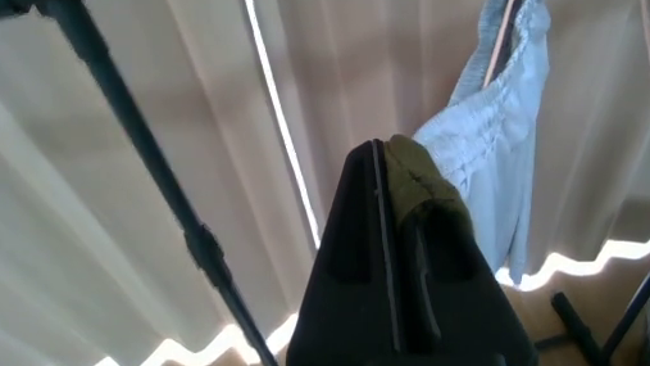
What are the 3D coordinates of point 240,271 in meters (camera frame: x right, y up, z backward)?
(-0.196, -0.205, -0.978)

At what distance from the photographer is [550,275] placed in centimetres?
115.3

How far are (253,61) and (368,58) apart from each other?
180 mm

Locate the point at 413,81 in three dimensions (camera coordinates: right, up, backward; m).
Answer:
(0.150, 0.173, -0.696)

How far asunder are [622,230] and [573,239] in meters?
0.140

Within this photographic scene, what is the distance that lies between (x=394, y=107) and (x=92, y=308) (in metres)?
0.845

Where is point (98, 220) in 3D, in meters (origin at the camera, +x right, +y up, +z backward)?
(-0.436, -0.071, -0.824)

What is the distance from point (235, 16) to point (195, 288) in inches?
26.67

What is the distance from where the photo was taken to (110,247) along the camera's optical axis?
34.78 inches

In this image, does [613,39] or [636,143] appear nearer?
[613,39]

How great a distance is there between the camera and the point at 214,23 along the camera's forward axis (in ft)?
1.940

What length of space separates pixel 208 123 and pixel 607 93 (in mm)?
747

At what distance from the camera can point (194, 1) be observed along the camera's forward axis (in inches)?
22.57

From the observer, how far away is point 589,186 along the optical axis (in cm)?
94.1

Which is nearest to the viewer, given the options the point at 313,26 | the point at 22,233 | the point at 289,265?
the point at 313,26

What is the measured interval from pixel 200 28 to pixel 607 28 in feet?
2.184

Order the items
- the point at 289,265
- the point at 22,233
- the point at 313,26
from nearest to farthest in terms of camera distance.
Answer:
the point at 313,26 < the point at 22,233 < the point at 289,265

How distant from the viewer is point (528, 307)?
1.111 meters

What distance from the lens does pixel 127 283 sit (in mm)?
969

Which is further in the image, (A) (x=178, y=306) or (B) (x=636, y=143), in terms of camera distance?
(A) (x=178, y=306)

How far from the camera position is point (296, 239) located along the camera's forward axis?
3.078 ft

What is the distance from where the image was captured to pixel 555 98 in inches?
29.86

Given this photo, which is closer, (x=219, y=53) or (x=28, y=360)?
(x=219, y=53)
